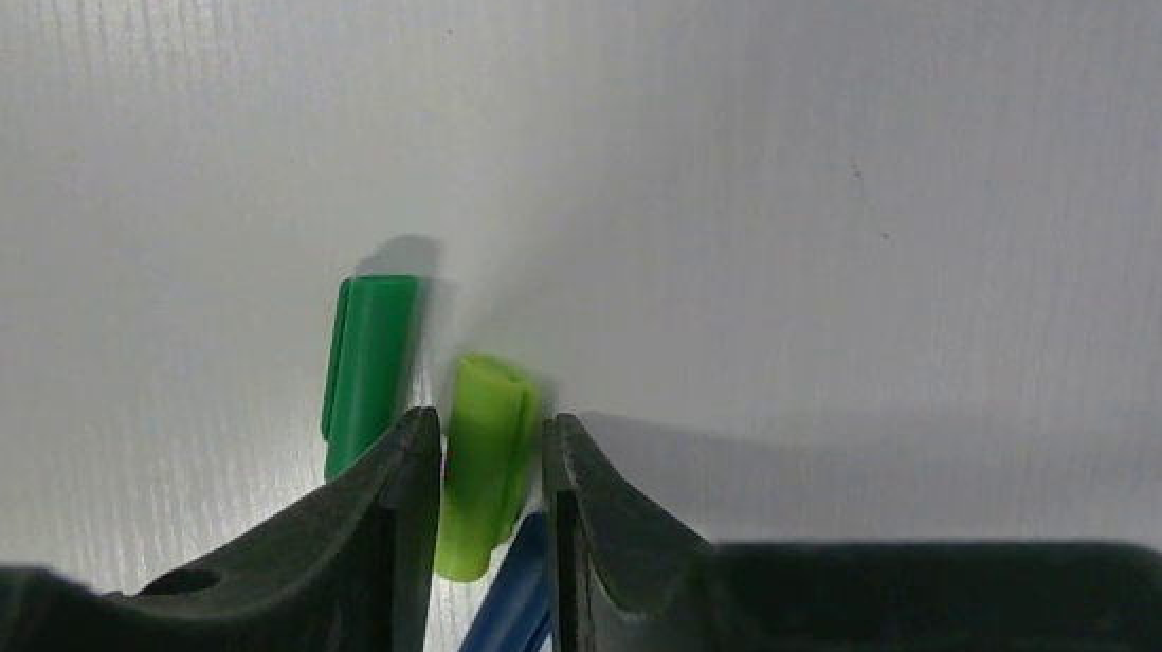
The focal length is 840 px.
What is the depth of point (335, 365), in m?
0.150
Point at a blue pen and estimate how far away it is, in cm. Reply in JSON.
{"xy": [511, 629], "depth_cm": 15.5}
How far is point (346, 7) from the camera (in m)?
0.138
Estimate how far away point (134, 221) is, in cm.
15.4
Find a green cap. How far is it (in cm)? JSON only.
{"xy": [496, 401], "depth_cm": 14.3}
